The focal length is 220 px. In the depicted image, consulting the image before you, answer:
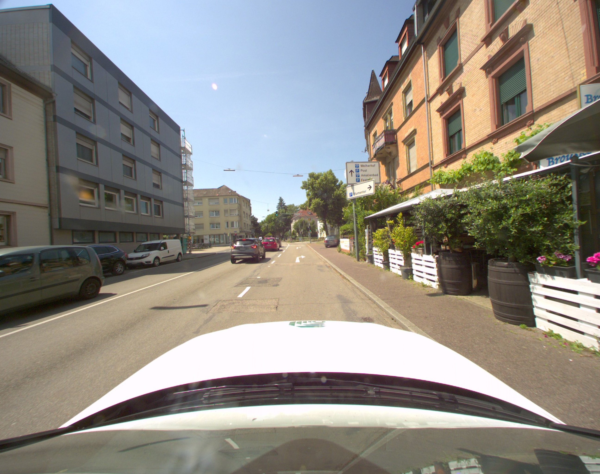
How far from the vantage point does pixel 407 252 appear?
6.99 metres

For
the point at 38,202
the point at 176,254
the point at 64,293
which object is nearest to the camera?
the point at 64,293

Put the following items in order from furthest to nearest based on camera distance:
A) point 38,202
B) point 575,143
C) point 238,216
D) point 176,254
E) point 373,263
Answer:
1. point 238,216
2. point 176,254
3. point 38,202
4. point 373,263
5. point 575,143

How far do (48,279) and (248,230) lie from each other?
59874 millimetres

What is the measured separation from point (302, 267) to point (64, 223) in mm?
13502

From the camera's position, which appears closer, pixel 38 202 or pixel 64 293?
pixel 64 293

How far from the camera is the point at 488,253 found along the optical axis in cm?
364

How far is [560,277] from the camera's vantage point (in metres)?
2.86

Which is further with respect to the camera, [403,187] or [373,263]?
[403,187]

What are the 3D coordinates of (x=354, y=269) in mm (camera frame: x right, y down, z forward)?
(2126, 1433, 9560)

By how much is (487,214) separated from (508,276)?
3.16 feet

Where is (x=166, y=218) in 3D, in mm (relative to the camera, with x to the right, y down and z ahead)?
(-13596, -1652, 22136)

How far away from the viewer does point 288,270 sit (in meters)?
10.3

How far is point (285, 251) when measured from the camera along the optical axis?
24604 millimetres

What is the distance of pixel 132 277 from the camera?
35.0ft

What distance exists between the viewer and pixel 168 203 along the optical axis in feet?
74.9

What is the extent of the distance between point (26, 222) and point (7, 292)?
10028 mm

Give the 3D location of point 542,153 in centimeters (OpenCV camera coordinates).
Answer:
(369, -125, 347)

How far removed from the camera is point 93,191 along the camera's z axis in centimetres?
1461

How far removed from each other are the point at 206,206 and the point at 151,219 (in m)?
36.0

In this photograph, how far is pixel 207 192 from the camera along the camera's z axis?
58.7 m

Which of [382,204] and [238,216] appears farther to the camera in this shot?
[238,216]

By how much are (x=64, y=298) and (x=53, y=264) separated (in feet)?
2.98
